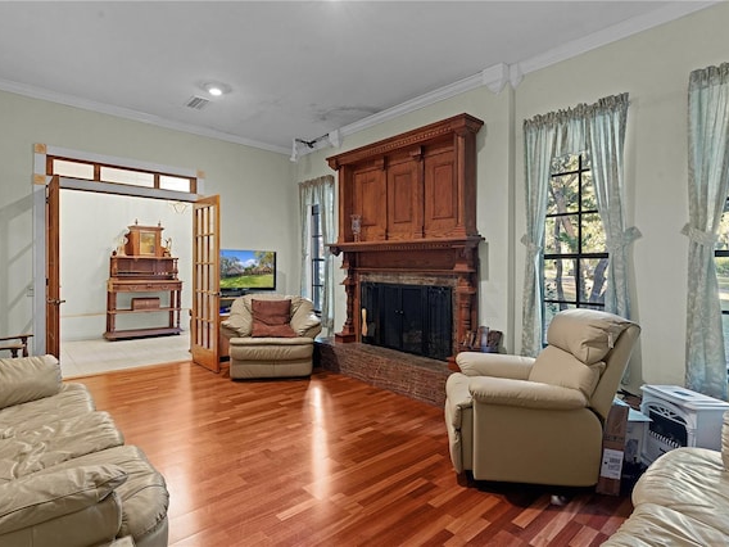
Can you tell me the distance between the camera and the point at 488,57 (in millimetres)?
3748

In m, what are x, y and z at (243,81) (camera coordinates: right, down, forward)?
(-1.26, -1.99, 4.24)

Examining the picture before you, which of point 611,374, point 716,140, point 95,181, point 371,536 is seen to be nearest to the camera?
point 371,536

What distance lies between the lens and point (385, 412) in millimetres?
3621

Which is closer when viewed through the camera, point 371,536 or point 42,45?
point 371,536

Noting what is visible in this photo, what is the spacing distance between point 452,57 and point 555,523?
3651mm

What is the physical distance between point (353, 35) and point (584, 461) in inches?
137

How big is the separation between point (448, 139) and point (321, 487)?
337 cm

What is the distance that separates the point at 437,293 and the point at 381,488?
236 centimetres

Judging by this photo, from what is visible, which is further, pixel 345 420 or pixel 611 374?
pixel 345 420

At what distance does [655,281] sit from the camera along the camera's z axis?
3064 mm

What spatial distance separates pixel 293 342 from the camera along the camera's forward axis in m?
4.69

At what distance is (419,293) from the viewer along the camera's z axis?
4.57 metres

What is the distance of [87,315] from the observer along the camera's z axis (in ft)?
24.9

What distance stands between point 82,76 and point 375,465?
4.60 m

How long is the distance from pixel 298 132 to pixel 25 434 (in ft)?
15.7

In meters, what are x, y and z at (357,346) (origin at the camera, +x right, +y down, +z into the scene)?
(-0.09, 0.88, 4.94)

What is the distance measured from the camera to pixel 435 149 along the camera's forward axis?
4.35m

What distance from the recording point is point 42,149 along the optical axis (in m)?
4.57

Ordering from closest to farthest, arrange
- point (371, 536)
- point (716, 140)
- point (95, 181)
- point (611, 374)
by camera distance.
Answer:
1. point (371, 536)
2. point (611, 374)
3. point (716, 140)
4. point (95, 181)

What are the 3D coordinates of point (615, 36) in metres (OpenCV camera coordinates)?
(2.00, -1.89, 3.27)

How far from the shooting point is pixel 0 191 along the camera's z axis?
4.34 meters

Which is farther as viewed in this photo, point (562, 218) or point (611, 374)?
point (562, 218)
